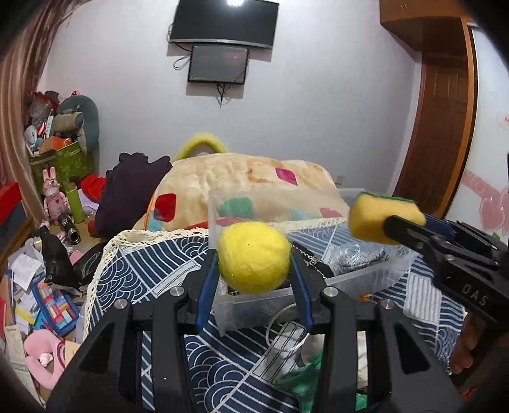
When the sponge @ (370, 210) is dragged toward the photo's centre, which side of it trails, left or right?
A: right
B: left
A
Which direction, right or left in the image, do you nudge the yellow felt ball to move it nearer the sponge?
A: right
B: left
A
